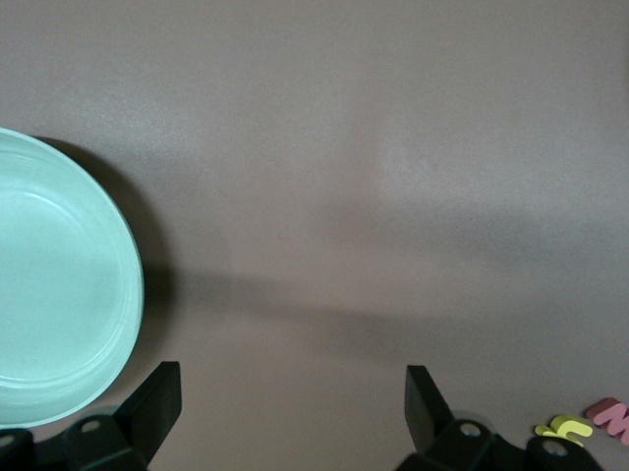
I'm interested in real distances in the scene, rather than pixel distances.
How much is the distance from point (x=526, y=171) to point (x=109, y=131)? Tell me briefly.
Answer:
approx 282 millimeters
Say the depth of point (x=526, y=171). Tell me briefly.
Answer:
Roughly 258 millimeters.
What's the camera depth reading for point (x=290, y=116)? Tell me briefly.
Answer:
Roughly 251 millimeters.
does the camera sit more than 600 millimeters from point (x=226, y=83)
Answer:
no
